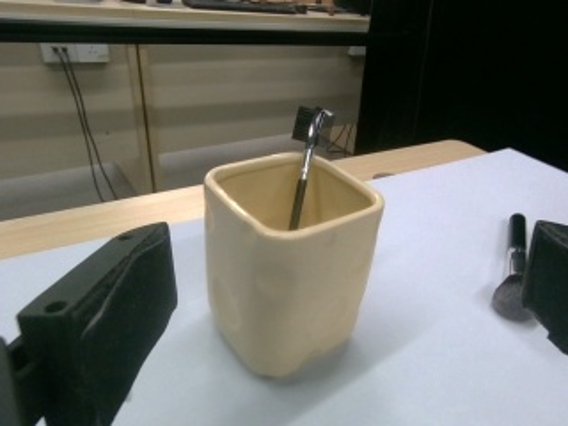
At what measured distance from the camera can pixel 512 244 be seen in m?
0.353

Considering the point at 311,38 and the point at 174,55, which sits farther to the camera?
the point at 174,55

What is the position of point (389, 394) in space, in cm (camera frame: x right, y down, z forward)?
(6.4, 11.0, 22.8)

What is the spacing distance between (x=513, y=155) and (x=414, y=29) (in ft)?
2.980

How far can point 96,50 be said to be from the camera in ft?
3.902

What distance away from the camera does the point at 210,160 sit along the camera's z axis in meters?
1.723

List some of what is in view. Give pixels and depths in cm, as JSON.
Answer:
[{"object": "cup", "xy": [291, 267], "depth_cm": 18.1}]

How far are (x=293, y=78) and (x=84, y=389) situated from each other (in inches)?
66.66

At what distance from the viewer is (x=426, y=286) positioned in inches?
12.32

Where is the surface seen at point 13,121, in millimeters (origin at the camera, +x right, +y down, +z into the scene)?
(-786, -266, 1168)

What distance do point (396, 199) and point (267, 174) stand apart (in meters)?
0.237

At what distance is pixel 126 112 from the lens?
1.340 meters

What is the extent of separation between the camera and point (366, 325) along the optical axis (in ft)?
0.897

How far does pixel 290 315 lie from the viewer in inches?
7.84

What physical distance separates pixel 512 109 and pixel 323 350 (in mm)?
1140

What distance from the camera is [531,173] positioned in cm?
53.1

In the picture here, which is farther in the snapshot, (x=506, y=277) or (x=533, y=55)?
(x=533, y=55)

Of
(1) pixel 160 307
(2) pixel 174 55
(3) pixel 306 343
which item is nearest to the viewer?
(1) pixel 160 307
